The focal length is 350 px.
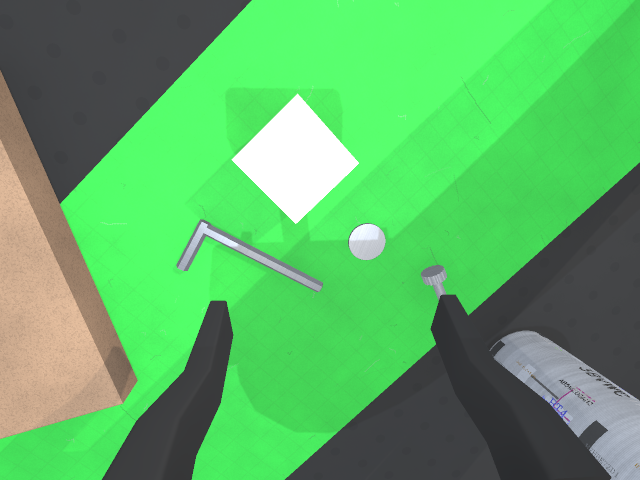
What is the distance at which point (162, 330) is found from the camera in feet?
0.697

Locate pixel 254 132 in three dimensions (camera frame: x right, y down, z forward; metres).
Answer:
(-0.036, -0.058, 0.193)

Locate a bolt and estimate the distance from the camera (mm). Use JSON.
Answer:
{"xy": [435, 278], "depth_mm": 208}

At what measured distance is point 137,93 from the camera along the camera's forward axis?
0.183 metres

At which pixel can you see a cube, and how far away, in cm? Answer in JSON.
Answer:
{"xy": [295, 159], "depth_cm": 15.9}

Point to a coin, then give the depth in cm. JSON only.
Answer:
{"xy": [366, 241], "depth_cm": 21.1}

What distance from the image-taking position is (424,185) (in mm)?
209

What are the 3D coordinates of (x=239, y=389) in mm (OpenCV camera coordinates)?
(-52, 96, 227)

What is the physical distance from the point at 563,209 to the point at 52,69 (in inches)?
11.70

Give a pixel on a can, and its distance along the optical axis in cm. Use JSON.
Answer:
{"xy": [578, 399], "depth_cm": 17.5}

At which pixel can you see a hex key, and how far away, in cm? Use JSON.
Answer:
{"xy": [244, 250], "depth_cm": 20.0}

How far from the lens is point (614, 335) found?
0.249 m

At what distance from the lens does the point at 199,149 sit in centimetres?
19.2

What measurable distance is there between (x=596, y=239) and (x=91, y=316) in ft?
1.011

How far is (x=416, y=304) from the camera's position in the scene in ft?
0.742

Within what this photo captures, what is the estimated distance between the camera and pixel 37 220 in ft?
0.559

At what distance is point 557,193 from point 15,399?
33.1 cm

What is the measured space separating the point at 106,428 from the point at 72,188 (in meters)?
0.150

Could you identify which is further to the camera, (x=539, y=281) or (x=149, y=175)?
(x=539, y=281)

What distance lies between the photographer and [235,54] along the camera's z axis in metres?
0.183

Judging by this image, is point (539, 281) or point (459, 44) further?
point (539, 281)

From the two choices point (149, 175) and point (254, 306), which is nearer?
point (149, 175)
